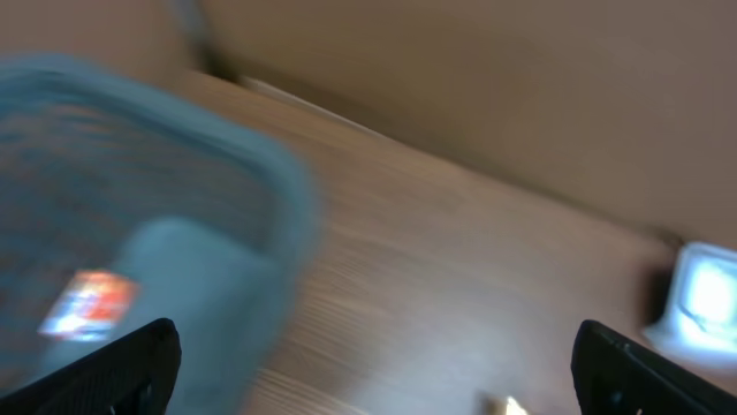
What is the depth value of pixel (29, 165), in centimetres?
34.5 centimetres
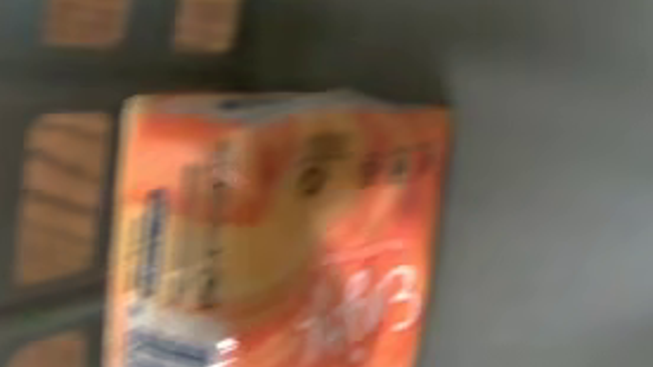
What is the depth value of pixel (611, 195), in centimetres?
12.9 centimetres
